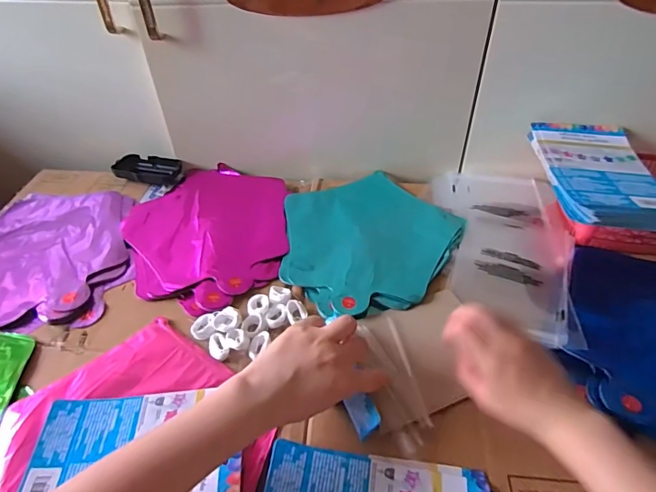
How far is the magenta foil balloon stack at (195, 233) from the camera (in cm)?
61.8
